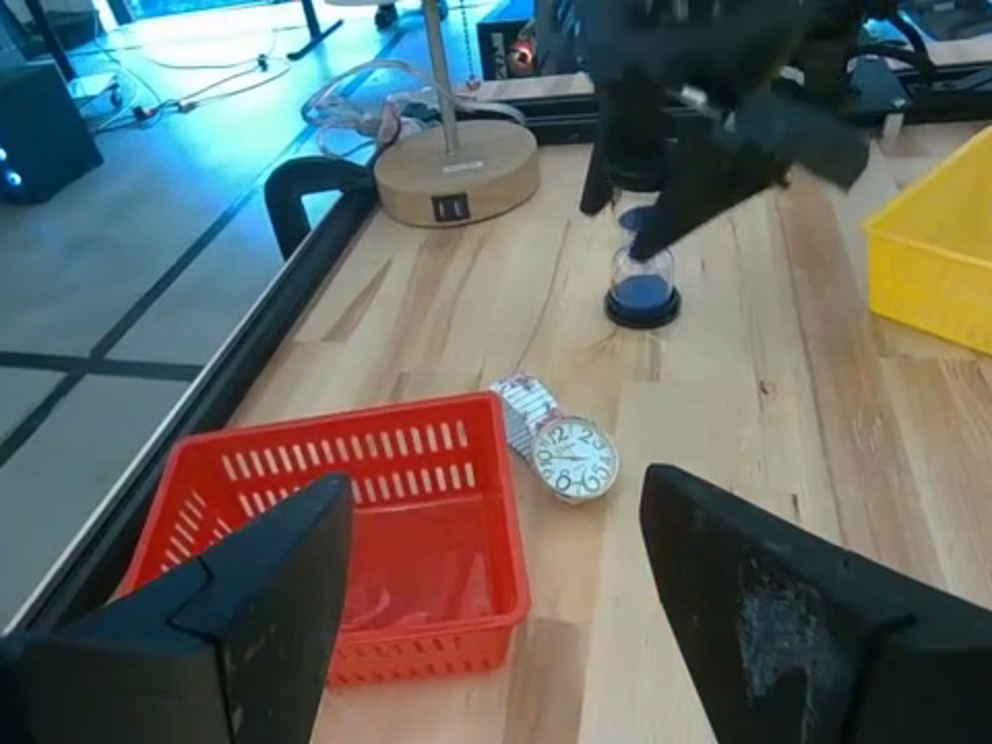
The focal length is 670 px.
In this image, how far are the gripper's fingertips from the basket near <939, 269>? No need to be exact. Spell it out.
Three hundred twenty-five millimetres
